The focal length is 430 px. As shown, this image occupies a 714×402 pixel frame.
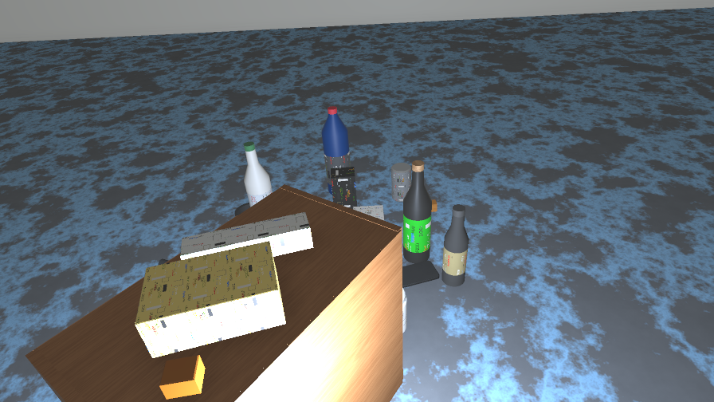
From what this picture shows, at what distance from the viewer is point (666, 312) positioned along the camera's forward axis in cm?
100.9

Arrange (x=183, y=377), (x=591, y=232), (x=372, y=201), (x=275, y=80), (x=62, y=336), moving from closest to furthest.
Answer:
(x=183, y=377) → (x=62, y=336) → (x=591, y=232) → (x=372, y=201) → (x=275, y=80)

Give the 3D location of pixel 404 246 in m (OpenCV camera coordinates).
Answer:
(0.133, 0.129, 1.202)

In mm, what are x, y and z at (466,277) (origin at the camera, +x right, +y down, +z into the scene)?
(294, 204, 1147)

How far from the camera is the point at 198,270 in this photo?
0.537 metres

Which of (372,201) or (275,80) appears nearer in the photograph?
(372,201)

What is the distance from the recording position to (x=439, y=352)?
0.959 meters

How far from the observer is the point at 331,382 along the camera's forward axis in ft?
2.061

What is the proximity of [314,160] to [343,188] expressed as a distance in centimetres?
40.3

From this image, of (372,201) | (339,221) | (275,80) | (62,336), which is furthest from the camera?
(275,80)

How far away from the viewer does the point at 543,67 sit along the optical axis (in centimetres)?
253.8

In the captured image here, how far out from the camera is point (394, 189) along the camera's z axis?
4.735 feet

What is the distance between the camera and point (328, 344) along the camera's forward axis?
0.587m

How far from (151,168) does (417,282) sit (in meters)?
1.261

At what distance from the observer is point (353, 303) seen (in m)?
0.612

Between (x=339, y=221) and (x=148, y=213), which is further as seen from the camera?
(x=148, y=213)

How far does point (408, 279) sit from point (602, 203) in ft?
2.384

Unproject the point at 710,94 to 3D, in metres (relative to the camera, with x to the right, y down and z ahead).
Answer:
(1.695, -0.510, 2.050)

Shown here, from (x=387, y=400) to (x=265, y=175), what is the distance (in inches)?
28.07

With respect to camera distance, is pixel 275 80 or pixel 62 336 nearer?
pixel 62 336

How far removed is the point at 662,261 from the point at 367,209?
829 millimetres

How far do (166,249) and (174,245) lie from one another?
2.6cm

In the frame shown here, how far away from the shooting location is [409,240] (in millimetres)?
1165
